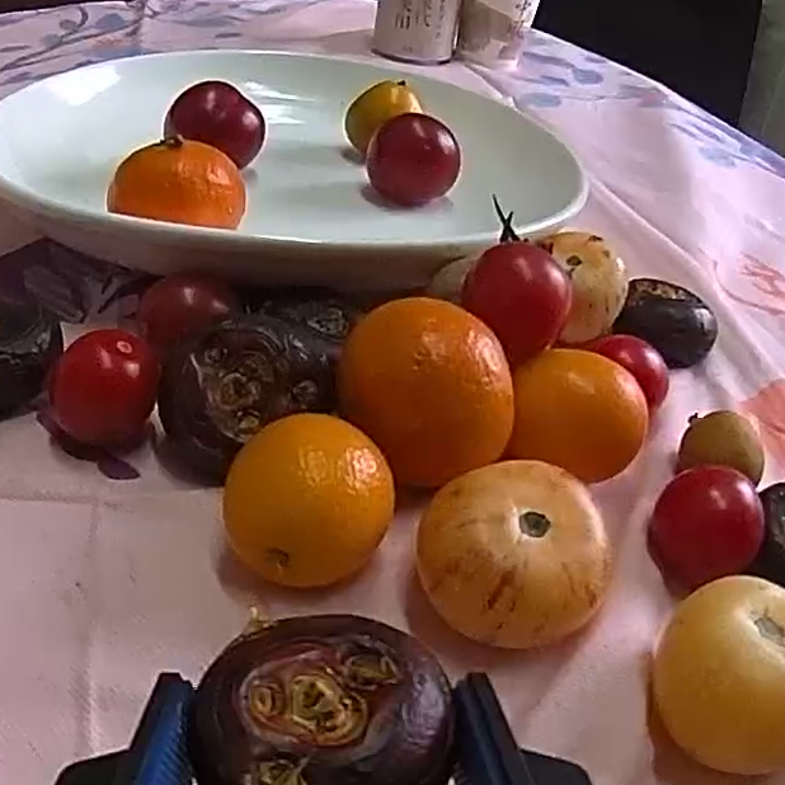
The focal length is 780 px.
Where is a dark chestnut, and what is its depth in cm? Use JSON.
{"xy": [243, 375], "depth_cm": 18.6}
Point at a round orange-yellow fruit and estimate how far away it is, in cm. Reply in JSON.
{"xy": [306, 507], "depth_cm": 15.6}
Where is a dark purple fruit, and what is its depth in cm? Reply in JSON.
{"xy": [320, 724], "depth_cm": 10.5}
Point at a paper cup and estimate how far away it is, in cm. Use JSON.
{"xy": [497, 8], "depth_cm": 51.2}
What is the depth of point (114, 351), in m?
0.186
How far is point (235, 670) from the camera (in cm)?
11.3
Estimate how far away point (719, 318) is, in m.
0.280
